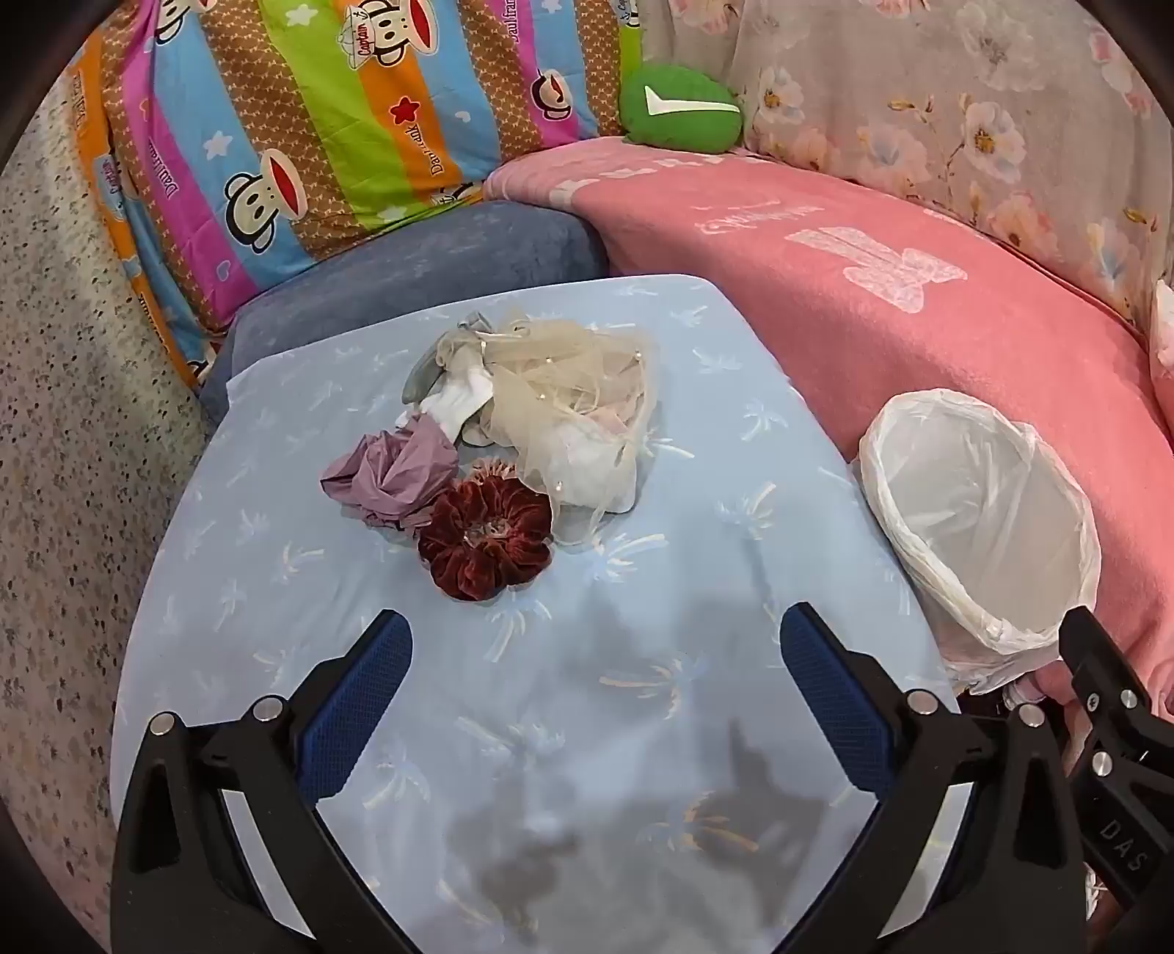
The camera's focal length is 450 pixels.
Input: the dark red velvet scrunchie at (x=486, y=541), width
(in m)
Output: 0.08 m
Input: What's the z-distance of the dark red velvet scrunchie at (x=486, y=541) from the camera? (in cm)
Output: 27 cm
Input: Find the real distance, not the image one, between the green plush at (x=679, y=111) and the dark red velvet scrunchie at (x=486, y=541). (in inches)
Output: 50 in
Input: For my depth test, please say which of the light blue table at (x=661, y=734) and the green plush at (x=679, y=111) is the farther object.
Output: the green plush
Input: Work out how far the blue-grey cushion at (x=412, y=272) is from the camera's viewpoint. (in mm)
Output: 668 mm
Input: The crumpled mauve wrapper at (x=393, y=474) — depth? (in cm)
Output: 27 cm
